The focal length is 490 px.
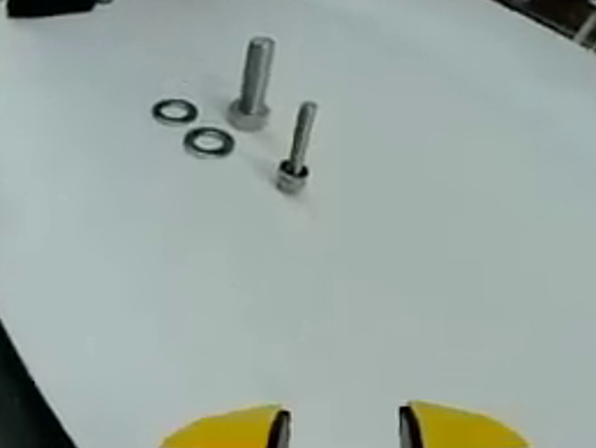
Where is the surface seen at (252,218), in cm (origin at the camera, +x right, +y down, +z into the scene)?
(-2.7, -0.3, 29.2)

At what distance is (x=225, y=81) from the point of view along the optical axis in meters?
0.419

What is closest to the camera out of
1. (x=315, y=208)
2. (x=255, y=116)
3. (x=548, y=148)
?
(x=315, y=208)

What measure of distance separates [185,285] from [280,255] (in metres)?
0.058

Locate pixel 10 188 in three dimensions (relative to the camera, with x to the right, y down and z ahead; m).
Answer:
(-0.180, -0.019, 0.267)

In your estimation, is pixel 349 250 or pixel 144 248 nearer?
pixel 144 248

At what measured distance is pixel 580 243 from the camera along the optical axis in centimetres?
33.9

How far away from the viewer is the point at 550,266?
310 millimetres

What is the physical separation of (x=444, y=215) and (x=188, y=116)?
20.5 centimetres

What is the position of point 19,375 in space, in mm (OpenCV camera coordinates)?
(-125, 69, 186)

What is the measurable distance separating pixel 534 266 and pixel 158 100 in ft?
1.025

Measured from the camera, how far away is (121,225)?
0.872 ft

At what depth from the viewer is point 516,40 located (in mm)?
780

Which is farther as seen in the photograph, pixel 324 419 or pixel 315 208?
pixel 315 208

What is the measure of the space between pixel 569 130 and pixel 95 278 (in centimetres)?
52.6

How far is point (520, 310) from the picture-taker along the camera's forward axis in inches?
10.72

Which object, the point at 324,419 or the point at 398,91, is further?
the point at 398,91

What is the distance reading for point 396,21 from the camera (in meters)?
0.673

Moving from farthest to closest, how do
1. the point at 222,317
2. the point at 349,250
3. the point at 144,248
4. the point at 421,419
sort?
the point at 349,250 > the point at 144,248 > the point at 222,317 > the point at 421,419

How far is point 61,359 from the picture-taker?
0.642 ft

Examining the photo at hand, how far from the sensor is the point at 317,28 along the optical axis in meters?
0.575

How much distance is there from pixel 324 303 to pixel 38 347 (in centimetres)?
14.6

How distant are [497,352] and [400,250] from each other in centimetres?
8.7
